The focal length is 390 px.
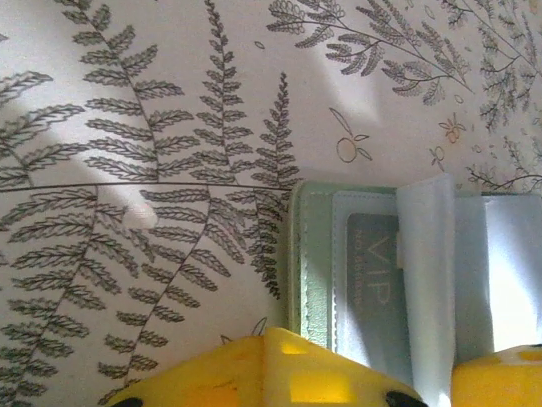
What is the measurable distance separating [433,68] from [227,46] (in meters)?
0.096

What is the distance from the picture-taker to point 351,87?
0.127 m

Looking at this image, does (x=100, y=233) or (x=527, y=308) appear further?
(x=527, y=308)

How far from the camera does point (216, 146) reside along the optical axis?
0.095 meters

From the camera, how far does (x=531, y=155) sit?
0.205m

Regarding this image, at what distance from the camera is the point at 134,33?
86 millimetres

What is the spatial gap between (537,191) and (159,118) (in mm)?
200

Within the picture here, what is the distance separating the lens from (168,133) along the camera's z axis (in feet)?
0.290

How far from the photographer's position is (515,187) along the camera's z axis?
0.190 m

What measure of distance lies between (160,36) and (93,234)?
48 mm

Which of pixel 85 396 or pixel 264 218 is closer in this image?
pixel 85 396

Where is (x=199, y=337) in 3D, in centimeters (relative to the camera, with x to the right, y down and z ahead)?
(-1.6, 3.1, 8.8)

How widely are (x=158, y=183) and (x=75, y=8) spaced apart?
0.040 metres

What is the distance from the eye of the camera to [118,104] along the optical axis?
82 mm

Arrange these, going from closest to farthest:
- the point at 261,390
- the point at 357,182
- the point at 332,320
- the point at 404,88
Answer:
1. the point at 261,390
2. the point at 332,320
3. the point at 357,182
4. the point at 404,88

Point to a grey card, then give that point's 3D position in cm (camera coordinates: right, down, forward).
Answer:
(378, 268), at (3.0, 1.8, 11.1)

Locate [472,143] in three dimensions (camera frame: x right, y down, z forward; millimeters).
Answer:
(86, -26, 170)

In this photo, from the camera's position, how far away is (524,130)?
0.665 feet

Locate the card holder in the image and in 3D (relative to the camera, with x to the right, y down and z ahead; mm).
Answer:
(314, 268), at (11, 17, 100)
